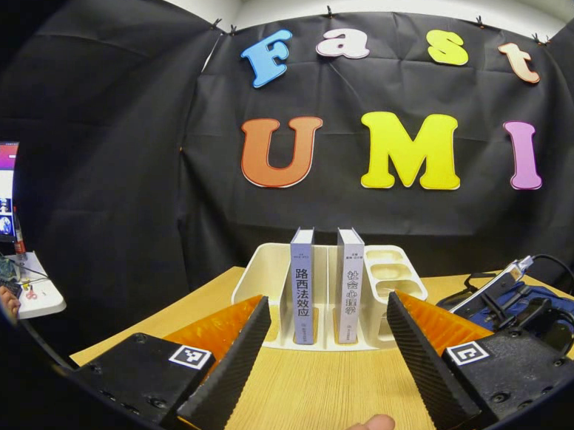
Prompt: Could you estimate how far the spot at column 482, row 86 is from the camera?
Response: 0.508 metres.

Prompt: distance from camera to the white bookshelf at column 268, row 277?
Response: 0.544 metres.

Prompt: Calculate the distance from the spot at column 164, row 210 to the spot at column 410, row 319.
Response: 0.864 metres.

